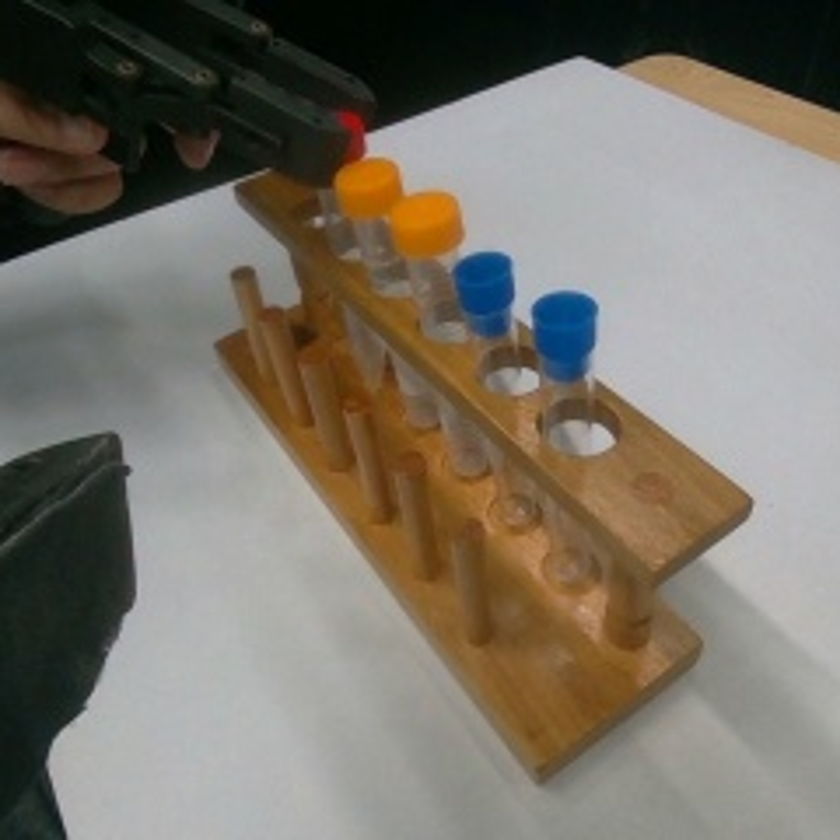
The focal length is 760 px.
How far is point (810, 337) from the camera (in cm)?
35.3
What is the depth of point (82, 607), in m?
0.076
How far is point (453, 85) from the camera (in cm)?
133.0
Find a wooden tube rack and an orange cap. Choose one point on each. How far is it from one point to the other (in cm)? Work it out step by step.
Wooden tube rack: pixel (561, 656), depth ≈ 23.8 cm
Orange cap: pixel (425, 218), depth ≈ 21.6 cm
Gap in the image plane ≈ 13.8 cm
Depth gap = 23.8 - 21.6 = 2.2 cm
Distance = √(gap in the image plane² + depth gap²) = √(13.8² + 2.2²) = 14.0 cm
